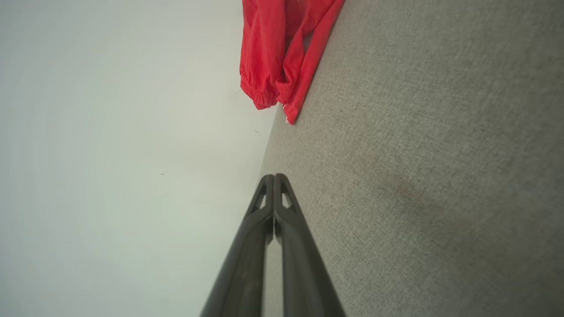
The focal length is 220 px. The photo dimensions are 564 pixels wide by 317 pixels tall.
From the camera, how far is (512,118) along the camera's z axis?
8.5 centimetres

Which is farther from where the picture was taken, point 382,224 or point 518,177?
point 382,224

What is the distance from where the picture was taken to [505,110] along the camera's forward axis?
88 mm

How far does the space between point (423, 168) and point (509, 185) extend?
3.7 centimetres

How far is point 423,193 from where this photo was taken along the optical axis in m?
0.113

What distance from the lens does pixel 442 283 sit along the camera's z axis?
0.097 metres

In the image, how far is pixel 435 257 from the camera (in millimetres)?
102

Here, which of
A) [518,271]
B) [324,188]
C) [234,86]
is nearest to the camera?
[518,271]

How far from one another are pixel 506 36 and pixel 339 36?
0.165 meters

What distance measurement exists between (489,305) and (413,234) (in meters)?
0.040

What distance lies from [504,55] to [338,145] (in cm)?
11.6

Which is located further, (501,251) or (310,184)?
(310,184)

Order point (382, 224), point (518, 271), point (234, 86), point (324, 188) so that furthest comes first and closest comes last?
point (234, 86)
point (324, 188)
point (382, 224)
point (518, 271)

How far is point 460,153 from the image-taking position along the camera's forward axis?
101 mm

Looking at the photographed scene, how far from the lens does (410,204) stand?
0.119 metres

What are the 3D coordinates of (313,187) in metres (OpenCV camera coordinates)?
(0.032, 0.030, 0.212)

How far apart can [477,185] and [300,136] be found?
19.1 centimetres

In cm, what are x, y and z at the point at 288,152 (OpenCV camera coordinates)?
(1.1, -0.7, 29.4)

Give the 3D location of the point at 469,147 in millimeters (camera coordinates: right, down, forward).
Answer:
(88, -5, 98)

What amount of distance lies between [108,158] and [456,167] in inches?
24.10

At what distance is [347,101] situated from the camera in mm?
192

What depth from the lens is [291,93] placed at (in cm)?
25.3
